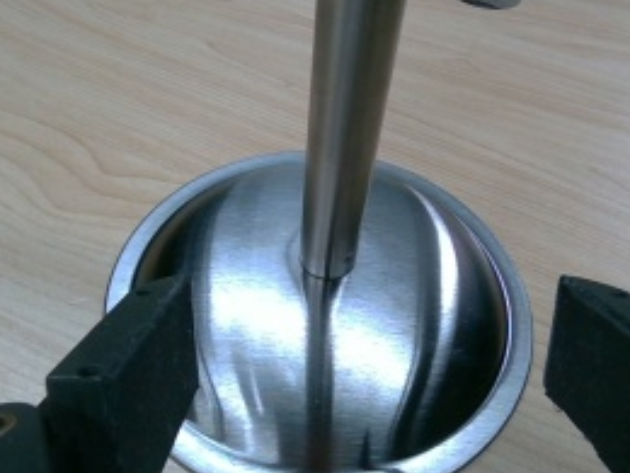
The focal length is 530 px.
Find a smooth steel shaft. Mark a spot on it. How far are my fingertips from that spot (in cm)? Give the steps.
Where the fingertips would meet: pixel (367, 314), depth ≈ 11.2 cm
Smooth steel shaft: pixel (347, 166), depth ≈ 13.4 cm
Ahead = object depth - fingertip depth = 13.4 - 11.2 = 2.2 cm
Right of the fingertips ≈ -0.3 cm
Down from the fingertips ≈ -3.6 cm
Straight-line distance = √(ahead² + right² + down²) = √(2.2² + (-0.3)² + (-3.6)²) = 4.2 cm
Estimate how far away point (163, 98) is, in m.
0.25
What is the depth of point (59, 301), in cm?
17.7
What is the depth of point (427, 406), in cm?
15.8
